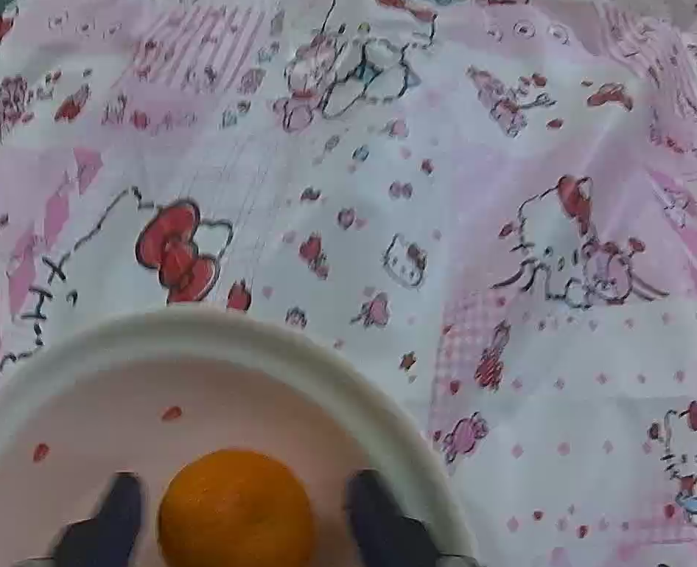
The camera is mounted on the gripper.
From the lens, the spot at pixel (352, 235) is about 168 millimetres away.
A straight line from the spot at pixel (219, 332) to the spot at pixel (403, 30) would be 199 millimetres long.
Seen from the camera, the spot at pixel (494, 318) lies at a depth of 148 millimetres.
The spot at pixel (314, 255) sits 167 millimetres from the camera.
The distance between the lens and the spot at pixel (219, 332) is 141 millimetres.
Given the spot at pixel (521, 417) and the spot at pixel (403, 30), the farther one from the lens is the spot at pixel (403, 30).
